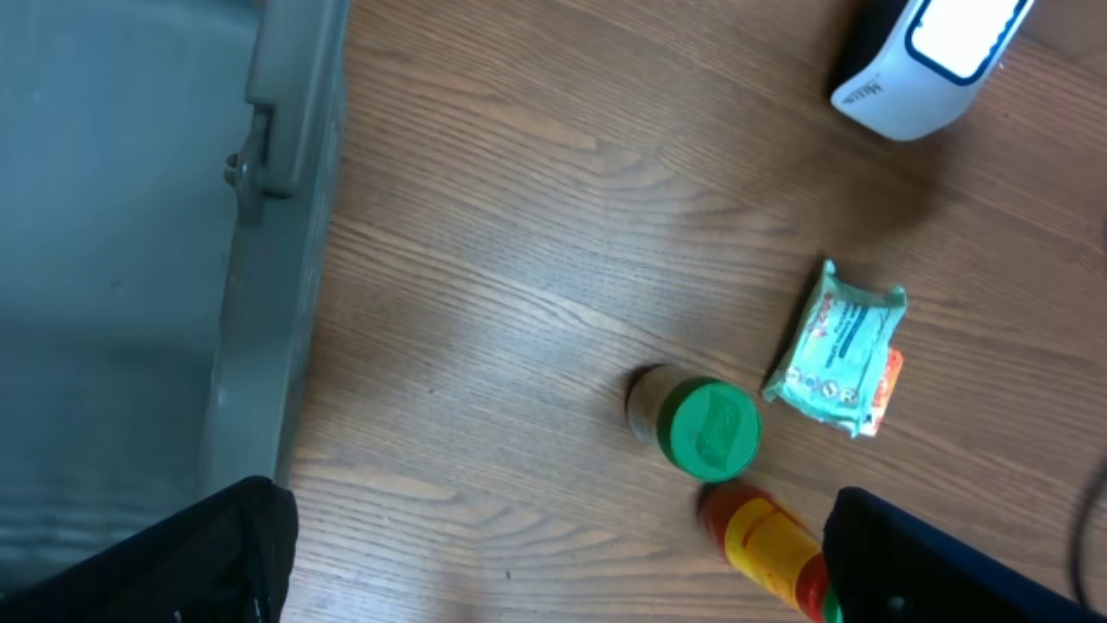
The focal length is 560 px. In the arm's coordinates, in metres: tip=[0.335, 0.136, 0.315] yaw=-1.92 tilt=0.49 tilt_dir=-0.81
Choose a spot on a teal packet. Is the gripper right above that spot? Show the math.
Teal packet: pixel (827, 372)
Going straight down, the gripper lands at: (451, 349)
Error right in the picture: about 0.292 m
Error up in the picture: about -0.017 m
Picture right, in the arm's axes = (cos(yaw), sin(yaw)) = (cos(-1.92), sin(-1.92)) = (-0.342, -0.940)
Picture up, in the arm's axes = (-sin(yaw), cos(yaw)) = (0.940, -0.342)
Move = error right * picture right + error up * picture up = 0.292 * (-0.342, -0.940) + (-0.017) * (0.940, -0.342) = (-0.116, -0.269) m
Goal = tip + move = (0.335, 0.136) + (-0.116, -0.269) = (0.219, -0.133) m
Length of the move = sqrt((-0.116)^2 + (-0.269)^2) = 0.293 m
Lined up (within 0.02 m)? 0.293 >= 0.02, so no
